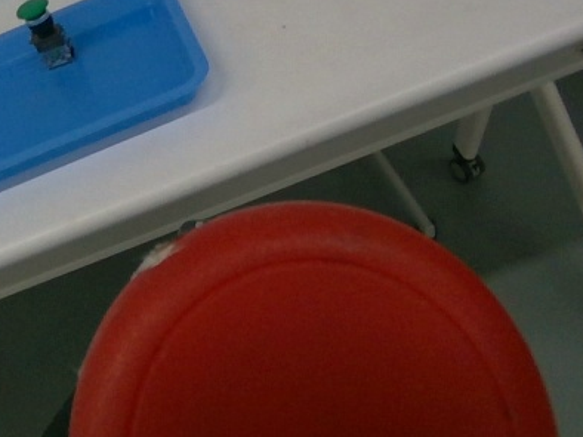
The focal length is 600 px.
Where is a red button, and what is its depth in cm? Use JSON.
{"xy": [309, 342], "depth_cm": 7.3}
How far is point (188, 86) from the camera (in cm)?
53.8
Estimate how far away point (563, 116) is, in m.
0.915
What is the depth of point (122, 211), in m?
0.506
